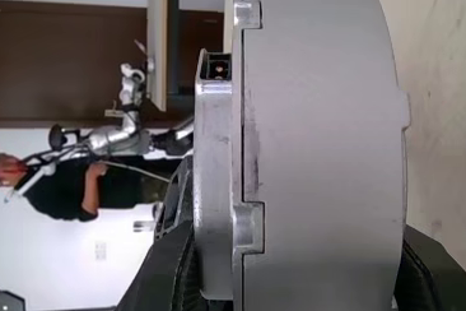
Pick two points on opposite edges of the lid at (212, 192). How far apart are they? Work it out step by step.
Real size ≈ 4.8 cm
Edge pixels: (211, 52), (213, 300)
Size in the image = √((213 − 211)² + (300 − 52)²) = 248 px
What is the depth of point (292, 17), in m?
0.086
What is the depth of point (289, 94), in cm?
7.7
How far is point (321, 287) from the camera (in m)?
0.076
